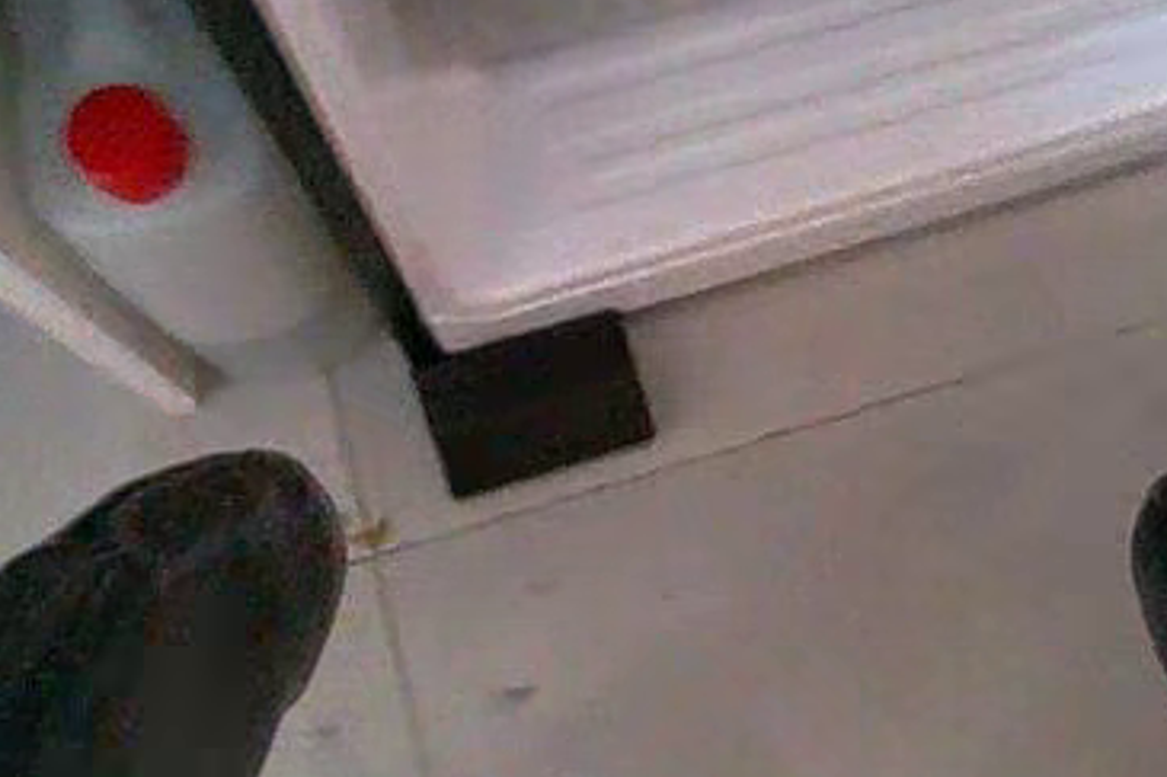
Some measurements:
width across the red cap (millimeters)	46
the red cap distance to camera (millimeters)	482
